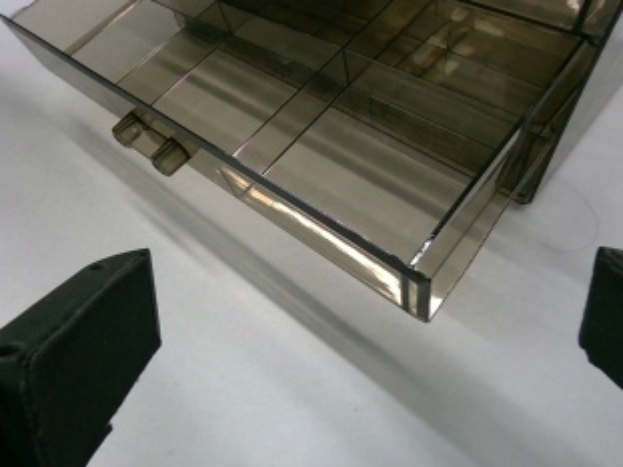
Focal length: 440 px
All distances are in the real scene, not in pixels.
From the point at (x=305, y=123) to the point at (x=241, y=341) it is 11.3 cm.
The distance between the lens and the point at (x=83, y=177) is 21.7 cm.
From the lens, the point at (x=219, y=381) is about 15.0 cm away.
The point at (x=305, y=123) appears at a camera distance of 21.7 cm.
